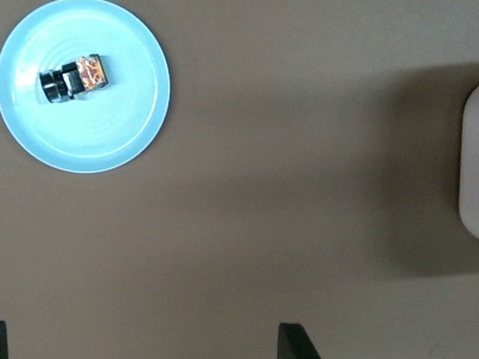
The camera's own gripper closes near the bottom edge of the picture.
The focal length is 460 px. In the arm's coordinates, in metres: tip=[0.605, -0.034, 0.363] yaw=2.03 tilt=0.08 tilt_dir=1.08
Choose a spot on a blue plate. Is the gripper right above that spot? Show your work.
Blue plate: pixel (93, 133)
Going straight down, the gripper lands at: (147, 179)
Error right in the image ≈ -0.059 m
Error up in the image ≈ 0.055 m
Image right, in the arm's axes = (cos(yaw), sin(yaw)) = (cos(2.03), sin(2.03)) = (-0.443, 0.896)
Image up, in the arm's axes = (-sin(yaw), cos(yaw)) = (-0.896, -0.443)
Move = error right × image right + error up × image up = -0.059 × (-0.443, 0.896) + 0.055 × (-0.896, -0.443) = (-0.023, -0.077) m
New position = tip + move = (0.605, -0.034) + (-0.023, -0.077) = (0.582, -0.111) m
Length of the move = √((-0.023)² + (-0.077)²) = 0.080 m
Lined up (within 0.02 m)? 0.080 ≥ 0.02, so no
